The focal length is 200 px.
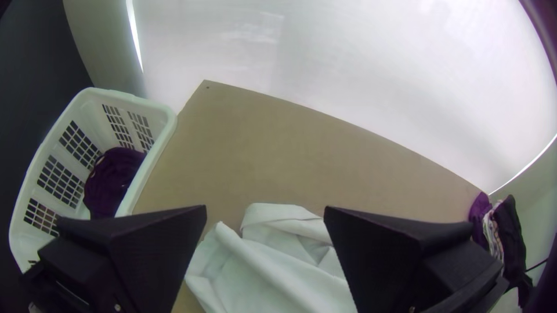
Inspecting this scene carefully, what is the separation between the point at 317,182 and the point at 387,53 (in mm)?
362

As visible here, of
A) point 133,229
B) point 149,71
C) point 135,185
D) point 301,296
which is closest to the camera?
point 133,229

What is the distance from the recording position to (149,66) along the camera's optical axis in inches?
24.26

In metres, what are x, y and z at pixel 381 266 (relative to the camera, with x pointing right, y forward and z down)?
(0.042, 0.056, 0.039)

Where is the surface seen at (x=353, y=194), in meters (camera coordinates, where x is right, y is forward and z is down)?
(0.169, 0.352, 0.065)

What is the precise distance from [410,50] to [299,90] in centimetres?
34.1

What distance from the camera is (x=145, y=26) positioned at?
1.522ft

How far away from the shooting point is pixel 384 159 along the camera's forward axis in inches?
16.01

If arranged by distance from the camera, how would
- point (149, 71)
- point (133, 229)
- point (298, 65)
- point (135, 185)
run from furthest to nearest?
1. point (149, 71)
2. point (298, 65)
3. point (135, 185)
4. point (133, 229)

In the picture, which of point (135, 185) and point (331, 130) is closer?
point (135, 185)

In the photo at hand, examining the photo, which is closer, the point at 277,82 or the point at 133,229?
the point at 133,229

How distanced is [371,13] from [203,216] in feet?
1.599

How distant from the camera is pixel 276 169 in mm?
358

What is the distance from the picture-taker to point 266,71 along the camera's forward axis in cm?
52.9

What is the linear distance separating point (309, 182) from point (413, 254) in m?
0.313

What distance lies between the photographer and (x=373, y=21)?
0.319 meters

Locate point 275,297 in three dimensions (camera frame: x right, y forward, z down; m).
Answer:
(0.015, 0.218, 0.180)

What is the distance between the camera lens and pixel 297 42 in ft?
1.415

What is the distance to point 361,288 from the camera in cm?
6.5

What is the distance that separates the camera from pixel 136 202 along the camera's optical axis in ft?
0.944

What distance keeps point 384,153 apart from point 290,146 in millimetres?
238

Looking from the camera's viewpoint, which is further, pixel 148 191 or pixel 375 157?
pixel 375 157

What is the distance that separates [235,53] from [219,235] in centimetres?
47.5
